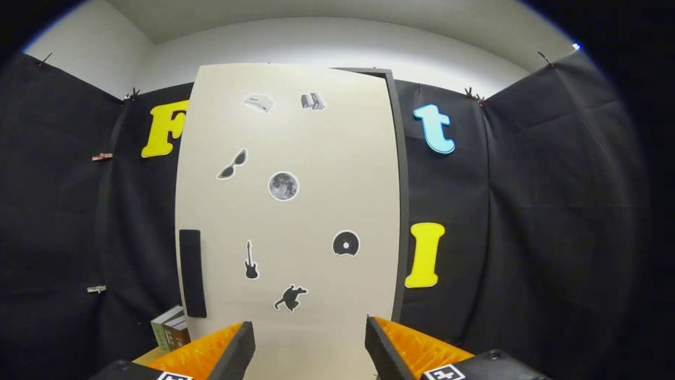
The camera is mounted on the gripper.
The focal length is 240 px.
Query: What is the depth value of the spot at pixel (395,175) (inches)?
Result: 14 in.
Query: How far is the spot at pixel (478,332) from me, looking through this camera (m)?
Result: 0.67 m.
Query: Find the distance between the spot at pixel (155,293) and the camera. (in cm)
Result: 64 cm.
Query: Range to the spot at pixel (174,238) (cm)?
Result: 70 cm.
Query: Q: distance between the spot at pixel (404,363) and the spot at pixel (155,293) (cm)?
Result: 99 cm.
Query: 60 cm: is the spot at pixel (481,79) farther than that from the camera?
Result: Yes.
